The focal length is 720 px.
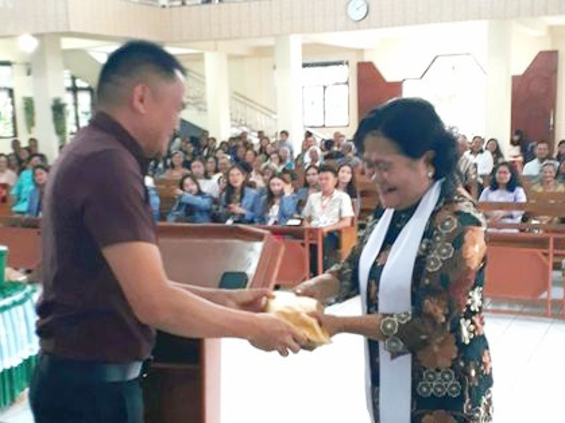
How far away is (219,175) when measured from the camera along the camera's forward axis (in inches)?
335

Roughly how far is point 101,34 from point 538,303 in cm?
795

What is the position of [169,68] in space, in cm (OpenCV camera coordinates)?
(-25, -31, 158)

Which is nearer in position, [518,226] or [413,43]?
[518,226]

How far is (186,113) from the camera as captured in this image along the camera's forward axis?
16247 mm

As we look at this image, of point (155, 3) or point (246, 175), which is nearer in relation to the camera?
point (246, 175)

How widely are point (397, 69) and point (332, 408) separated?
14.6m

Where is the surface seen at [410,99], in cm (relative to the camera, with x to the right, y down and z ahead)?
(31, -27, 171)

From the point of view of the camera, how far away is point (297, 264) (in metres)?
6.04

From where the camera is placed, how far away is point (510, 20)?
35.5 feet

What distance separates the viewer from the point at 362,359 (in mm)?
4508

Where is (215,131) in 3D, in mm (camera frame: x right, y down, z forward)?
(-1336, -1594, 14323)

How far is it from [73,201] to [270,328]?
0.53 m

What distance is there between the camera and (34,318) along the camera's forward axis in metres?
3.84

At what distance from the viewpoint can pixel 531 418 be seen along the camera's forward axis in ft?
11.7

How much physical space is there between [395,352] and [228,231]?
1.09 meters

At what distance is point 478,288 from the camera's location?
5.58 ft

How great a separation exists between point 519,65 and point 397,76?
9.58ft

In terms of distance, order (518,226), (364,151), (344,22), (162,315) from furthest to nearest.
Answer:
(344,22), (518,226), (364,151), (162,315)

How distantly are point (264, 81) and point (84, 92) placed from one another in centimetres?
468

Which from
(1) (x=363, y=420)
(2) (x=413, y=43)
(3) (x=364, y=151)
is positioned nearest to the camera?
(3) (x=364, y=151)

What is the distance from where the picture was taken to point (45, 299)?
161cm

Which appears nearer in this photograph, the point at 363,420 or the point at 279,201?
the point at 363,420
